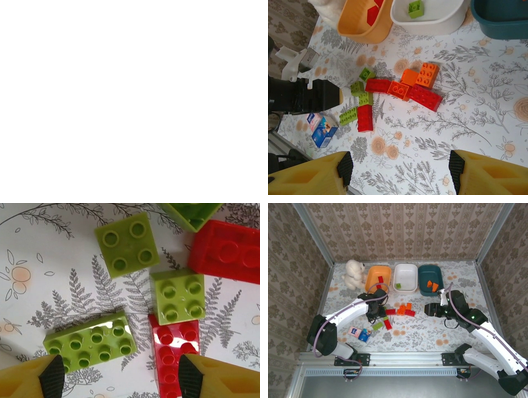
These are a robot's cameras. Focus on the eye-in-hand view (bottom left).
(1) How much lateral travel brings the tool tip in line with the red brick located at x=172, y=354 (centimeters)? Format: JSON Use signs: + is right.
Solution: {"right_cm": 3.6}
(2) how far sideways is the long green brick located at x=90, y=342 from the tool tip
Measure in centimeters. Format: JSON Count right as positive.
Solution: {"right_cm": -2.1}
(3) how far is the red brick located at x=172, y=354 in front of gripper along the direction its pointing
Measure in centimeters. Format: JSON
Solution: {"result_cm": 4.1}
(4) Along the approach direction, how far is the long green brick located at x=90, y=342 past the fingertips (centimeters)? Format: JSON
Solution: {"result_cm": 5.2}
